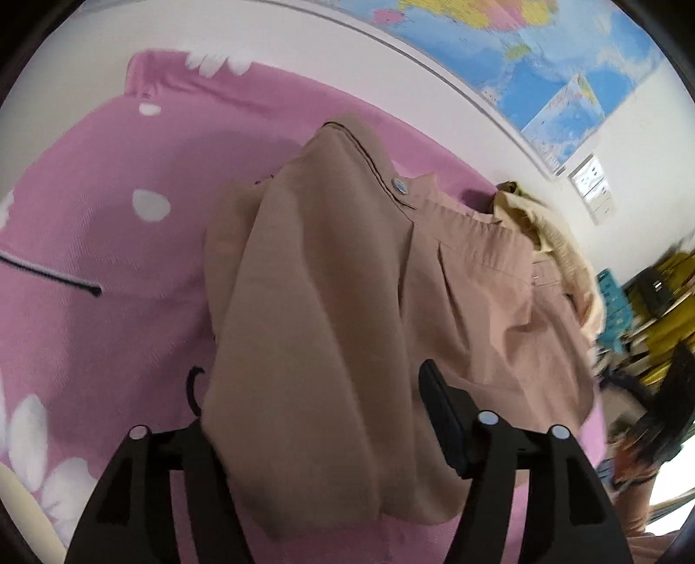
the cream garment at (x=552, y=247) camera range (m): 0.330
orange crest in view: NO
